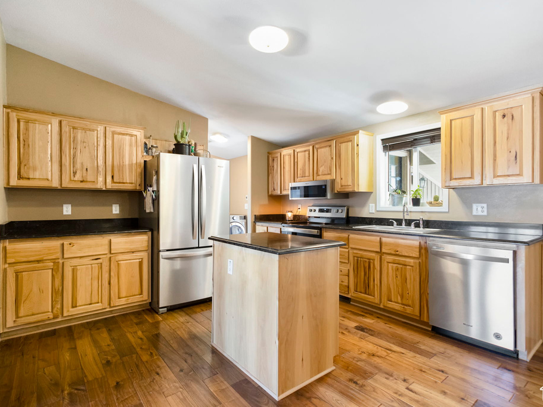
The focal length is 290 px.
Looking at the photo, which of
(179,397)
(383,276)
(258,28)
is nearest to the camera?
(179,397)

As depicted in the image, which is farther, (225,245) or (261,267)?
(225,245)

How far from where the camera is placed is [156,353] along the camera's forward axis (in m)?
2.31

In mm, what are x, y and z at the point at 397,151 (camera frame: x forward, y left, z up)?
(3846, -1643, 680)

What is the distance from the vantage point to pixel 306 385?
1.92m

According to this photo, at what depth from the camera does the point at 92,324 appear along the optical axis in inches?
114

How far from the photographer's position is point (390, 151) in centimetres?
392

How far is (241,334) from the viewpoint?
207 cm

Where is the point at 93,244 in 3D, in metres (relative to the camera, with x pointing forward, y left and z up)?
(2.92, 1.85, -0.42)

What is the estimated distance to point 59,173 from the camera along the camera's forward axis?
117 inches

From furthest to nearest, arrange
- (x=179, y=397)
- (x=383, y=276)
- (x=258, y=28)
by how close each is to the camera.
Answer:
(x=383, y=276)
(x=258, y=28)
(x=179, y=397)

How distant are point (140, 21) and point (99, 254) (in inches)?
89.3

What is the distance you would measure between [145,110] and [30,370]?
3.04 metres

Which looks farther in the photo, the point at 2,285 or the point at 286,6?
the point at 2,285

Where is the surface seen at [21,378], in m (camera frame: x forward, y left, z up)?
(1.94, 1.74, -1.22)

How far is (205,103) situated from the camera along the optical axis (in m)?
3.86

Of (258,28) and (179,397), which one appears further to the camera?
(258,28)

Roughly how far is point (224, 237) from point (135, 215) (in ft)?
6.56

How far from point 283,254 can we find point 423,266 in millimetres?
1760

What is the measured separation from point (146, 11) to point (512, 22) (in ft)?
8.66

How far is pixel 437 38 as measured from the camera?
7.05 feet

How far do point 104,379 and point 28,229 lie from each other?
2048 mm

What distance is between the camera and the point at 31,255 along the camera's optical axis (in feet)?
8.51
